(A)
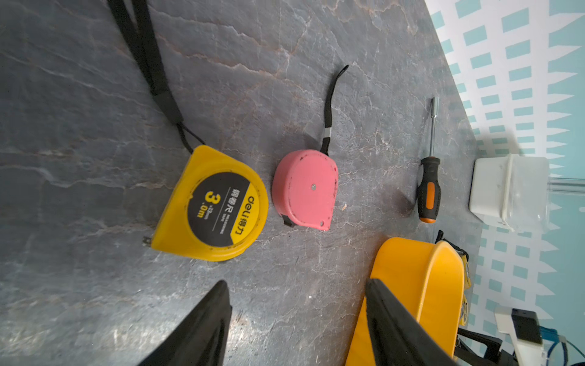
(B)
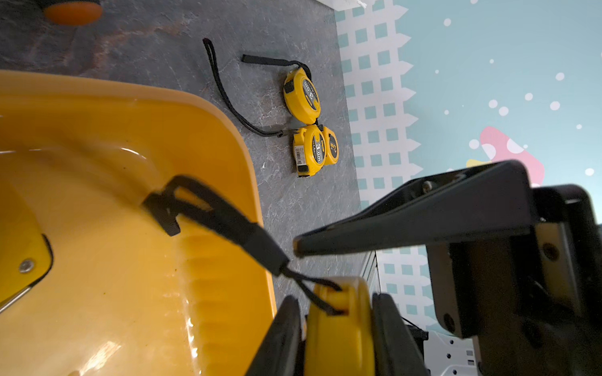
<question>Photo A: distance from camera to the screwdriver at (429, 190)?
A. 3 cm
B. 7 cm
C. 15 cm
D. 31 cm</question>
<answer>D. 31 cm</answer>
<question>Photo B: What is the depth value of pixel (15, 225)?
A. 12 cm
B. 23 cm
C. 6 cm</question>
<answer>A. 12 cm</answer>
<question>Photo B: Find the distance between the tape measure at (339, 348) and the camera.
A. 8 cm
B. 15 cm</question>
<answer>A. 8 cm</answer>
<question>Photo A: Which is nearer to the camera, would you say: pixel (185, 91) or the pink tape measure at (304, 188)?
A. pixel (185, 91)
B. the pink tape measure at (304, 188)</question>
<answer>A. pixel (185, 91)</answer>
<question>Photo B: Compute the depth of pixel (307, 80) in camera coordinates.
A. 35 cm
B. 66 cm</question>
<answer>A. 35 cm</answer>
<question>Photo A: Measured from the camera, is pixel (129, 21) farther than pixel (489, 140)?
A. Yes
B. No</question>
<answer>B. No</answer>
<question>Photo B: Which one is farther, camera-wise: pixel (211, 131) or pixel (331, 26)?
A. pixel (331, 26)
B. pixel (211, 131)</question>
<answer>A. pixel (331, 26)</answer>
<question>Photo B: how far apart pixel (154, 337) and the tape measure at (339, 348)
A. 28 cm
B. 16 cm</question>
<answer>B. 16 cm</answer>
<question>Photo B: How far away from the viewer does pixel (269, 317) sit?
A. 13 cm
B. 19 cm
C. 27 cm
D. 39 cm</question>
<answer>B. 19 cm</answer>
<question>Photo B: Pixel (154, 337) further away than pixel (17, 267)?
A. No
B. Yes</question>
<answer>B. Yes</answer>
